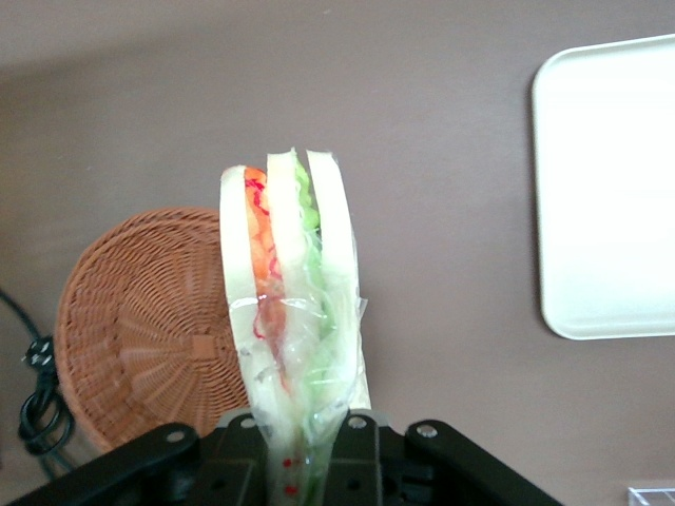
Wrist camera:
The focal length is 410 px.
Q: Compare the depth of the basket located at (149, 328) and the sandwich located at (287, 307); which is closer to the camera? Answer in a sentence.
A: Of the two, the basket located at (149, 328) and the sandwich located at (287, 307), the one nearest the camera is the sandwich.
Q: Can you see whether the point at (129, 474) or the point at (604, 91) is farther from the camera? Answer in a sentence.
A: Comparing how far the point at (129, 474) and the point at (604, 91) are from the camera, the farther is the point at (604, 91).
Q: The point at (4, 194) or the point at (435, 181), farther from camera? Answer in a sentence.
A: In this photo, of the point at (4, 194) and the point at (435, 181), the more distant one is the point at (4, 194).
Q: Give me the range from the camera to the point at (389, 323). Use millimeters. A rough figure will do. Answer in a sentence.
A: The camera is separated from the point at (389, 323) by 419 mm.
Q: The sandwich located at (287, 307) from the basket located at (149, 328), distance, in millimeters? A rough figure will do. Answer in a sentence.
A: The straight-line distance between the sandwich located at (287, 307) and the basket located at (149, 328) is 364 mm.
